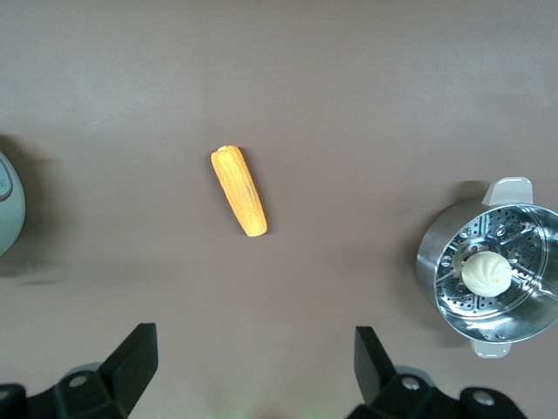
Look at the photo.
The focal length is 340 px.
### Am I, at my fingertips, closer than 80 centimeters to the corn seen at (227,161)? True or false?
True.

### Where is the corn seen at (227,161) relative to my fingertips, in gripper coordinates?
6.9 centimeters left; 9.4 centimeters up; 37.7 centimeters forward.

